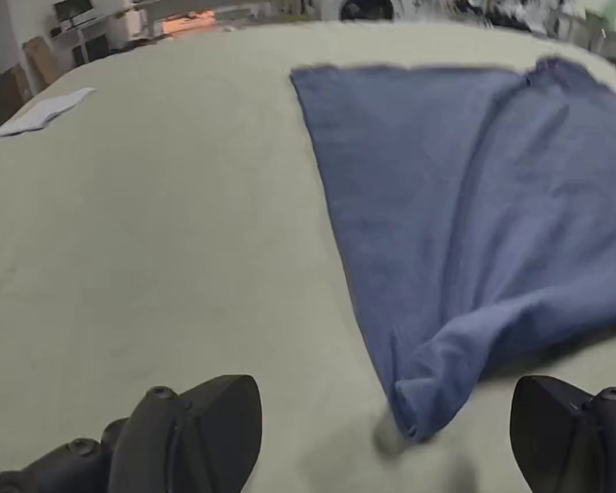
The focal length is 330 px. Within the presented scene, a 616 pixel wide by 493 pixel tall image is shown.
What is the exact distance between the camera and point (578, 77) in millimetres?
392

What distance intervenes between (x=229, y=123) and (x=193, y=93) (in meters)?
0.143

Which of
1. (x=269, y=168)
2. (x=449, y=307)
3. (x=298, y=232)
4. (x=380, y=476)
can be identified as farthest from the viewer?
(x=269, y=168)

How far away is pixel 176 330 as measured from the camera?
162 mm

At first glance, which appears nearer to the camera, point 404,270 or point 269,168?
point 404,270

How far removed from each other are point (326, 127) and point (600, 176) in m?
0.286

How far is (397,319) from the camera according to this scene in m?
0.156

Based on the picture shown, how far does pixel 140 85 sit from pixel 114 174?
308mm

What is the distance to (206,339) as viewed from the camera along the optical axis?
15.8 cm

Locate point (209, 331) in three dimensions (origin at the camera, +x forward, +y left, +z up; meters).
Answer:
(0.161, 0.052, -0.043)

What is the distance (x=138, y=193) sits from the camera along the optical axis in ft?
0.821

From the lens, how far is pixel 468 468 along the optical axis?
10.3 centimetres

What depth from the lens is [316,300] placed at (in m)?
0.169

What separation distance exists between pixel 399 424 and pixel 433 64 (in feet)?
1.734

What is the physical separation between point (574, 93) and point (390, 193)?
470 mm

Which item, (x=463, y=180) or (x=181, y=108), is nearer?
(x=463, y=180)

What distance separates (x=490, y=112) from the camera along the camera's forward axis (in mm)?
309

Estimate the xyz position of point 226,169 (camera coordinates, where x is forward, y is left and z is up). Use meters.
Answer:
(0.261, 0.069, 0.062)

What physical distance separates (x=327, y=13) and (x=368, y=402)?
82.48 inches

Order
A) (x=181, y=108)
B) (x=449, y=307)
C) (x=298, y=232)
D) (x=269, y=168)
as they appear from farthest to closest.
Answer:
(x=181, y=108)
(x=269, y=168)
(x=298, y=232)
(x=449, y=307)

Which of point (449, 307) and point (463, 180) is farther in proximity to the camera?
point (463, 180)

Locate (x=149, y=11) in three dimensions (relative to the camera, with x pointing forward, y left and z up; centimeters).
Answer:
(136.4, 95.7, 123.5)

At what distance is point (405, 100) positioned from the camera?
12.99 inches
